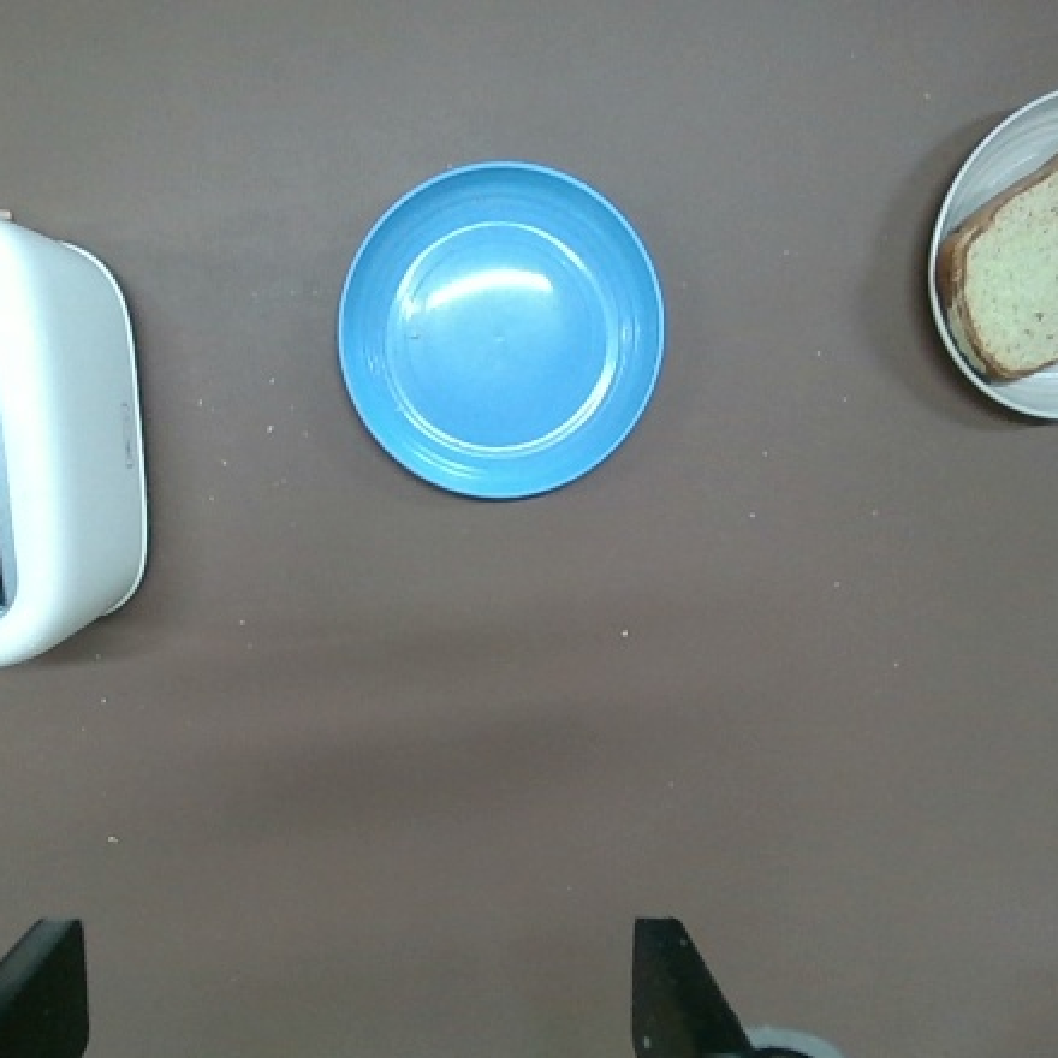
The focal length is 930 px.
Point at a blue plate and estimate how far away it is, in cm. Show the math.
Position in the image: (501, 311)
Opposite edges: (502, 164), (502, 496)
Size in the image = 496 - 164 = 332 px
Actual size ≈ 19.7 cm
Depth = focal length × actual size / size in the image = 930 × 19.7 / 332 = 55.2 cm
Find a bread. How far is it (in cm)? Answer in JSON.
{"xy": [1056, 258], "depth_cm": 56.4}
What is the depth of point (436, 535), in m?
0.615
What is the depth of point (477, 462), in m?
0.595
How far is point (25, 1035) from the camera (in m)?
0.127
